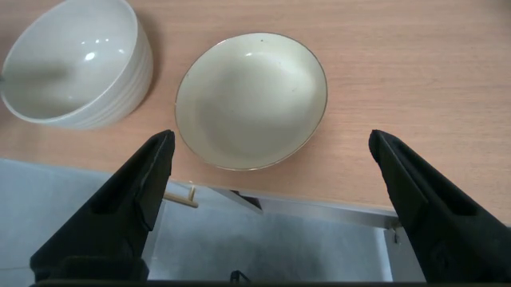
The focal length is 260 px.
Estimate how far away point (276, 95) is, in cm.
28.3
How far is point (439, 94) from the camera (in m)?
0.248
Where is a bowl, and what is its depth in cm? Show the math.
Location: (251, 99)
Endpoints: (176, 101), (326, 101)
Size in pixels = 326 − 176 = 150 px
Real size ≈ 15.8 cm
Depth = focal length × real size ÷ size in pixels = 260 × 15.8 ÷ 150 = 27.4 cm
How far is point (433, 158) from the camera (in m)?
0.223
